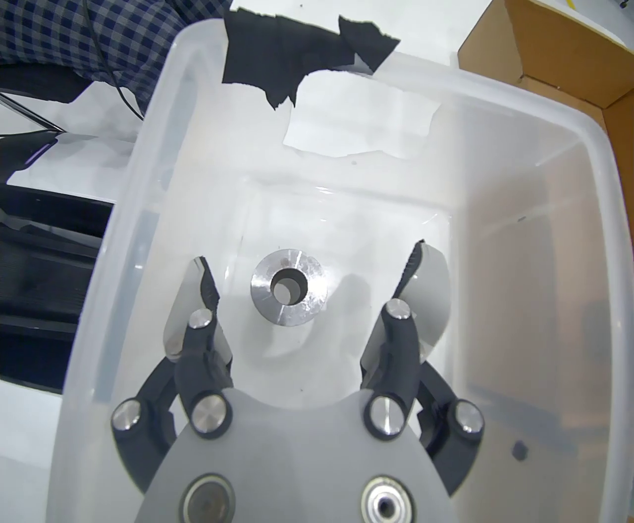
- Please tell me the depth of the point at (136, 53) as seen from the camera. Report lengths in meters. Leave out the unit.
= 0.305
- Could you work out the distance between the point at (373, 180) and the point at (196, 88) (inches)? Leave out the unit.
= 4.7
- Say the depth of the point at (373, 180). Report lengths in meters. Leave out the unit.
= 0.168
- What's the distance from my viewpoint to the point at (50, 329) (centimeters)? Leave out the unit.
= 40.5
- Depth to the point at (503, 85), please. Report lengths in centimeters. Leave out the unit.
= 9.3
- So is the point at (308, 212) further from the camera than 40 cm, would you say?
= no
